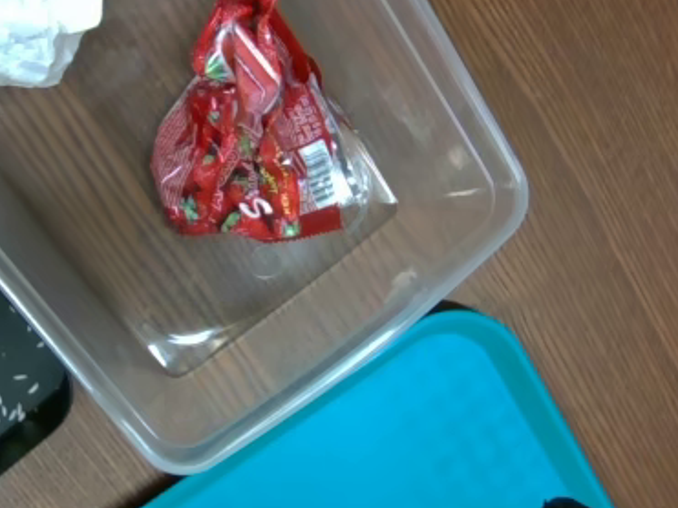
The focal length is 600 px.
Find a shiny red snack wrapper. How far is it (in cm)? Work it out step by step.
Pixel: (245, 163)
Edges: (159, 129), (326, 97)
Apparent size = √((326 − 159)² + (129 − 97)²) = 170 px
True size ≈ 8.5 cm
Distance = focal length × true size ÷ apparent size = 600 × 8.5 ÷ 170 = 30.0 cm
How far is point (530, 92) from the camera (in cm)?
33.5
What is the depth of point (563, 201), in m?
0.35
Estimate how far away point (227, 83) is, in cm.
27.9
